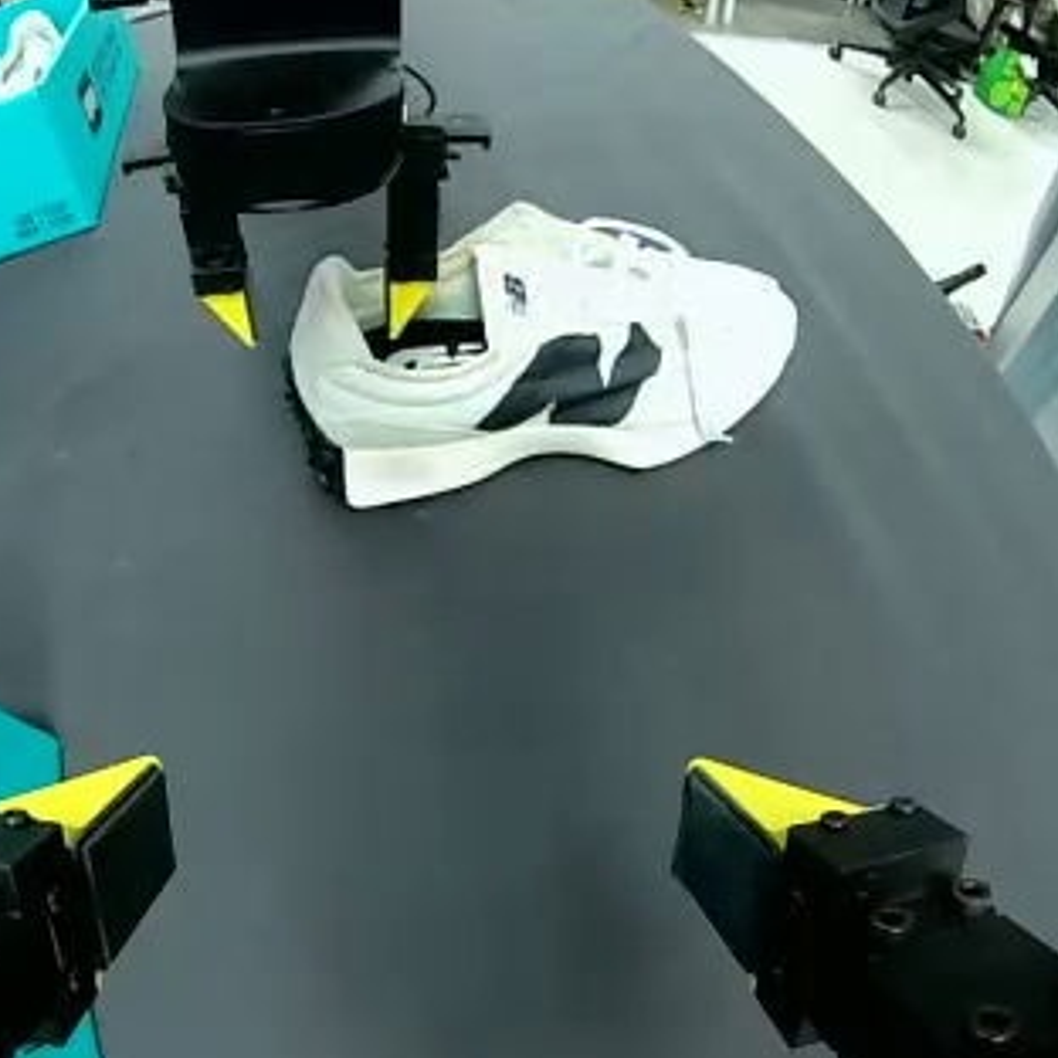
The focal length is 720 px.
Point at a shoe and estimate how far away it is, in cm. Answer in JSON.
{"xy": [564, 340], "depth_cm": 32.0}
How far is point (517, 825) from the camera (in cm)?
28.6
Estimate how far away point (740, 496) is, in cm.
36.4
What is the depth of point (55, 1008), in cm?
5.7
